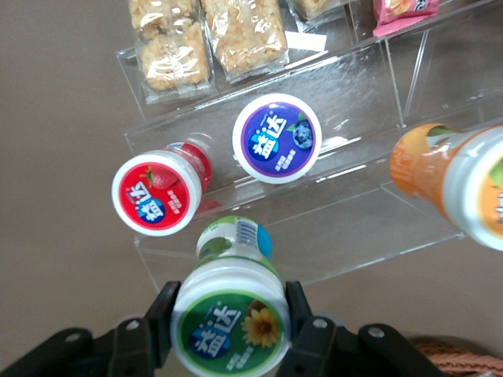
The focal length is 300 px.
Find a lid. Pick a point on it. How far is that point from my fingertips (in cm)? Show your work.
Where the fingertips would meet: at (235, 293), depth: about 15.5 cm
Lid: at (277, 133), depth: about 18.2 cm
Forward = object depth - fingertip depth = 18.2 - 15.5 = 2.7 cm
Right of the fingertips: about 2.3 cm
Down from the fingertips: about -8.6 cm
Total distance = sqrt(forward^2 + right^2 + down^2) = sqrt(2.7^2 + 2.3^2 + (-8.6)^2) = 9.3 cm
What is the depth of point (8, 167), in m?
0.361
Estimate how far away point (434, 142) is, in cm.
17.1
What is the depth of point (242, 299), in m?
0.126
